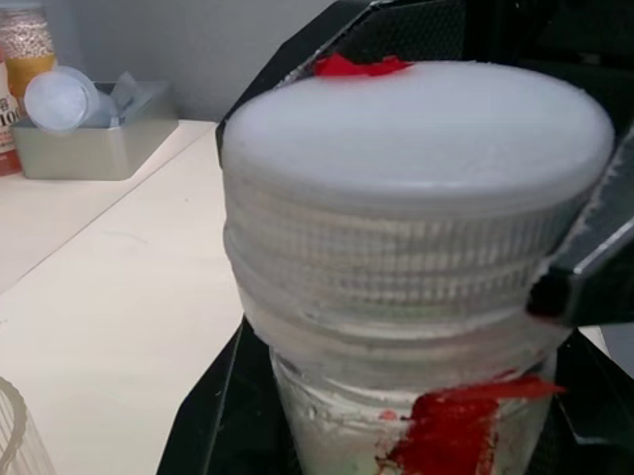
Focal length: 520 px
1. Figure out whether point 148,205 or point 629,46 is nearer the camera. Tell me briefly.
Pretty sure it's point 629,46.
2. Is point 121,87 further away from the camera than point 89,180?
yep
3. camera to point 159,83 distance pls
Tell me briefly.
It's roughly 642 millimetres from the lens.
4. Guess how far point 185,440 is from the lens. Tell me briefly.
That's 59 millimetres.
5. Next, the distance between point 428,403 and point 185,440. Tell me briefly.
It's about 28 millimetres.
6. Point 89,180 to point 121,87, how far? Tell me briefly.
172 millimetres or so.
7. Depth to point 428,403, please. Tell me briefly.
Somewhere near 54 millimetres.
